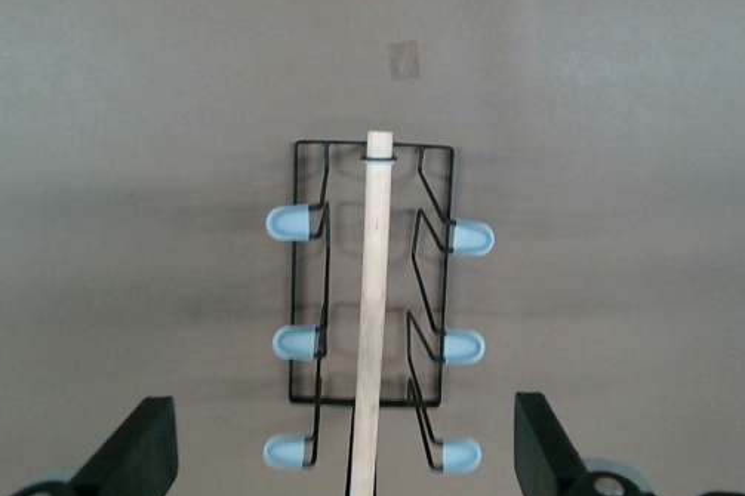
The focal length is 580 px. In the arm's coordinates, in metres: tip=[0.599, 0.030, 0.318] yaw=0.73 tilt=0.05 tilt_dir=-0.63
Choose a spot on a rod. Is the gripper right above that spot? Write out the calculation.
Rod: pixel (376, 141)
Going straight down, the gripper lands at: (362, 266)
Error right in the image ≈ 0.010 m
Error up in the image ≈ 0.068 m
Image right, in the arm's axes = (cos(yaw), sin(yaw)) = (cos(0.73), sin(0.73)) = (0.745, 0.667)
Image up, in the arm's axes = (-sin(yaw), cos(yaw)) = (-0.667, 0.745)
Move = error right × image right + error up × image up = 0.010 × (0.745, 0.667) + 0.068 × (-0.667, 0.745) = (-0.038, 0.057) m
Target = tip + move = (0.599, 0.030) + (-0.038, 0.057) = (0.561, 0.087) m
Length of the move = √((-0.038)² + 0.057²) = 0.069 m
Lined up (within 0.02 m)? 0.069 ≥ 0.02, so no
